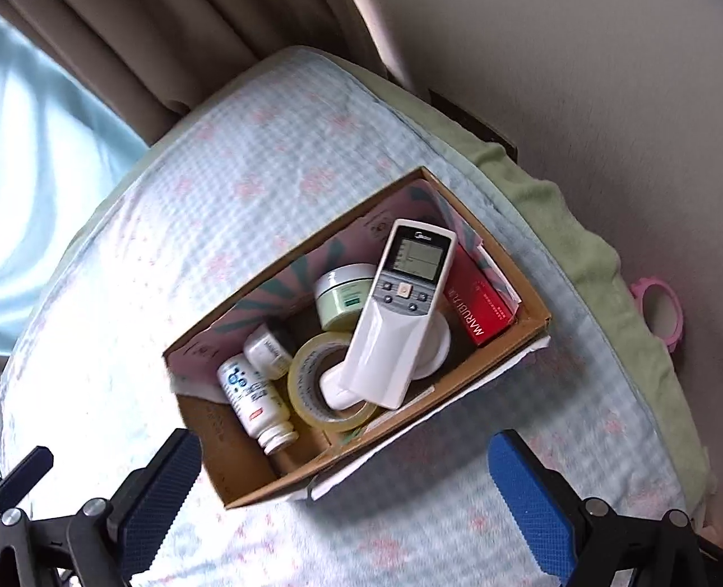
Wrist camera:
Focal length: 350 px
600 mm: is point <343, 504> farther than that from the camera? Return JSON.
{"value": false}
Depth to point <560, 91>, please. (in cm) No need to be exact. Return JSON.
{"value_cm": 36}
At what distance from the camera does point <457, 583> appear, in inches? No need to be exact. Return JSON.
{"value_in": 9}
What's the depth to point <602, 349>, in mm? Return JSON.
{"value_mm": 276}
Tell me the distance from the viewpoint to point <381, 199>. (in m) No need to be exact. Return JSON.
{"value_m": 0.29}
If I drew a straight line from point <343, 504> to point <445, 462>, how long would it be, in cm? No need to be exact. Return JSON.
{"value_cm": 12}
